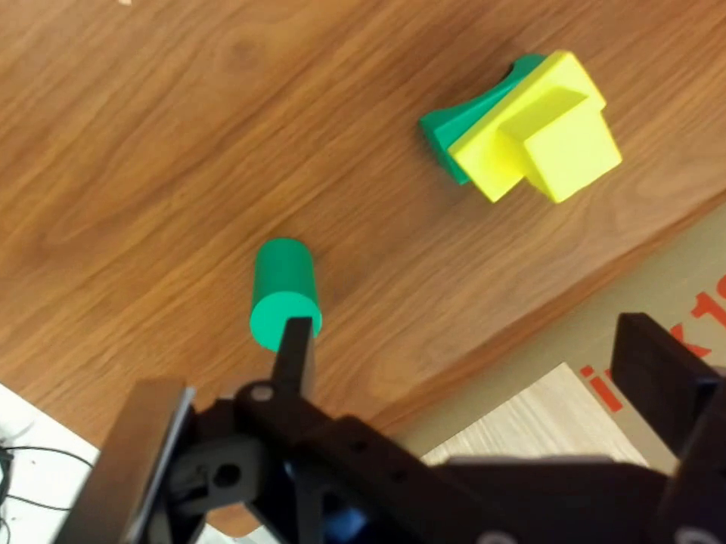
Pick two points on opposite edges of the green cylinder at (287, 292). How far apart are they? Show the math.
Real span: about 2.7 cm
Edges: (252, 299), (316, 288)
Span in pixels = sqrt((316 - 252)^2 + (299 - 288)^2) = 65 px
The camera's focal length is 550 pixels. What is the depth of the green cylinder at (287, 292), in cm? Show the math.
Distance = focal length * real span / span in pixels = 550 * 2.7 / 65 = 22.8 cm
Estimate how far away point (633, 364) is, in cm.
15.0
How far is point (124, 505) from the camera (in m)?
0.083
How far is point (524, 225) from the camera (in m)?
0.295
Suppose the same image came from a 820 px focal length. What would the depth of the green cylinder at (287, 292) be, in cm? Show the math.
Distance = focal length * real span / span in pixels = 820 * 2.7 / 65 = 34.1 cm
